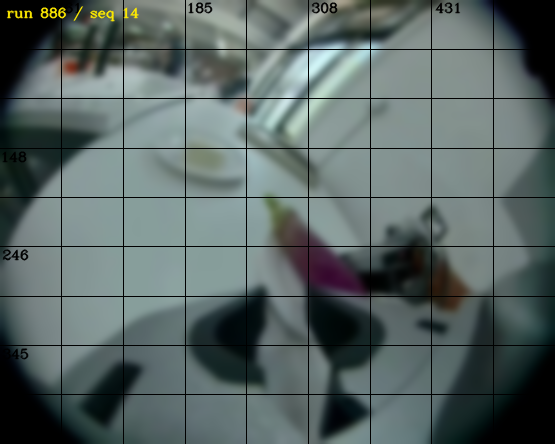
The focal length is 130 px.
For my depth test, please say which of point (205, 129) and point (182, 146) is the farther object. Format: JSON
{"answer": "point (205, 129)"}

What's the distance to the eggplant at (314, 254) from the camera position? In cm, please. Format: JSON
{"answer_cm": 12.9}

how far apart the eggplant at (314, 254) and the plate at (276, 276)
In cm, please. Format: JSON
{"answer_cm": 4.4}

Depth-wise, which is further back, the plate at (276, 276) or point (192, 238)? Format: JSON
{"answer": "plate at (276, 276)"}

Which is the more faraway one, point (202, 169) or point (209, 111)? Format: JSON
{"answer": "point (209, 111)"}

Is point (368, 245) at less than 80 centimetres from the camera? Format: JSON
{"answer": true}

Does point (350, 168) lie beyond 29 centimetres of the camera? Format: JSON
{"answer": true}

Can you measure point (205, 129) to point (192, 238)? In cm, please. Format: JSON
{"answer_cm": 27.0}

